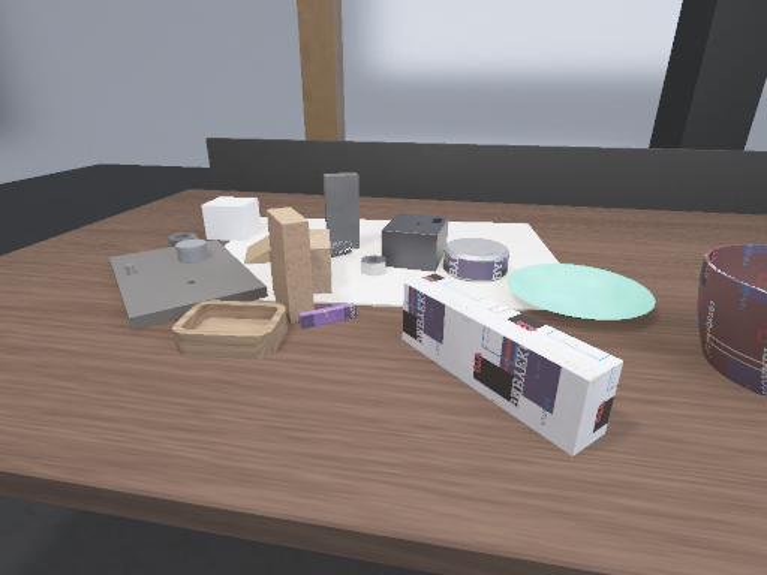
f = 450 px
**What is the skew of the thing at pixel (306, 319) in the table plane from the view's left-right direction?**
26°

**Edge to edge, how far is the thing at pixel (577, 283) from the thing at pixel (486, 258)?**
1.4 centimetres

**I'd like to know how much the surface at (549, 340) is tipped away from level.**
0°

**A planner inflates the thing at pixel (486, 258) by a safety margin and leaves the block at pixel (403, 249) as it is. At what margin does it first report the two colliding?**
0.7 centimetres

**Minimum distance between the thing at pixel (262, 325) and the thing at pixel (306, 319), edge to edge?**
1.3 centimetres

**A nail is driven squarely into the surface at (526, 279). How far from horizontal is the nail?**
70°

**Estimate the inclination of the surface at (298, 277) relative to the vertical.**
0°

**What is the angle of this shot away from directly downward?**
66°

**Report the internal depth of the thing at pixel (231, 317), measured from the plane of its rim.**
1.6 centimetres

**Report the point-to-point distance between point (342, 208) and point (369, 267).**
12.1 centimetres

